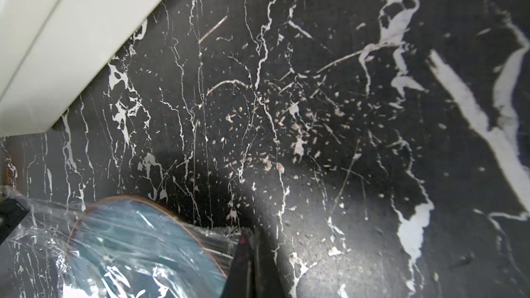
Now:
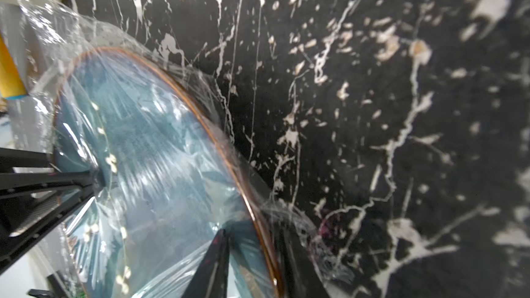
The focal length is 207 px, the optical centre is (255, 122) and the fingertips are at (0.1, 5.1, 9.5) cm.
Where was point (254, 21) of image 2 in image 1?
[203, 149]
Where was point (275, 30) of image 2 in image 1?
[215, 155]
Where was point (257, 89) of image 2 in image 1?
[210, 187]
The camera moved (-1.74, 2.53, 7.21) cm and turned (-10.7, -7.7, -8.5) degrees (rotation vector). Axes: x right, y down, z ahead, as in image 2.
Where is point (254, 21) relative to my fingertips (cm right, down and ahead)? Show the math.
Match in image 1: (203, 149)
Lens distortion: small, but non-square pixels can throw off triangulation
Depth by eye ~ 8.8 cm
Right of the camera ~ -0.1 cm
Down from the camera ~ -4.0 cm
From the fingertips = (right, down, depth) - fingertips = (-0.1, -4.0, 8.8) - (0.1, 5.1, 9.5) = (-0.2, -9.1, -0.7) cm
Is that point where the fingertips would close? no
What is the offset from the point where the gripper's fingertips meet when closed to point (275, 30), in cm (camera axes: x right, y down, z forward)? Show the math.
Match in image 1: (215, 155)
Lens distortion: small, but non-square pixels can throw off triangulation
Depth by eye ~ 8.4 cm
Right of the camera ~ 0.8 cm
Down from the camera ~ -3.5 cm
From the fingertips = (right, down, depth) - fingertips = (0.8, -3.5, 8.4) - (0.1, 5.1, 9.5) = (0.7, -8.6, -1.1) cm
Is that point where the fingertips would close? no
